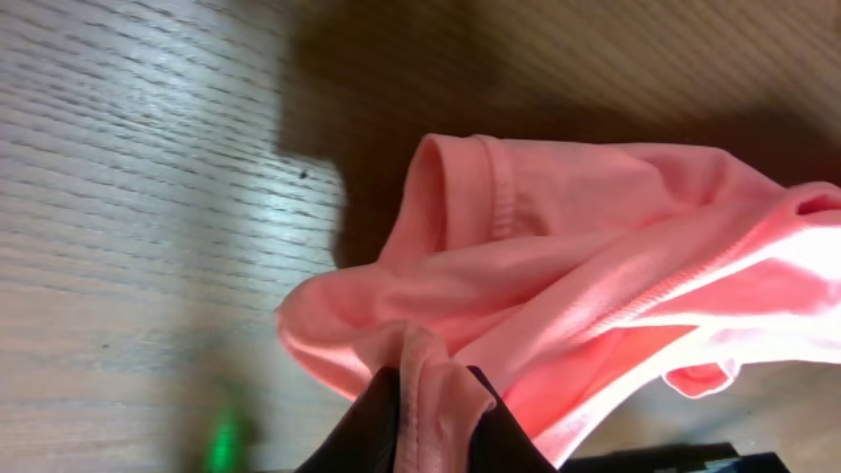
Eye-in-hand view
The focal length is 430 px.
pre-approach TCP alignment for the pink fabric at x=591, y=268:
Right by 5.1 cm, up by 0.8 cm.
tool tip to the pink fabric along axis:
3.9 cm.
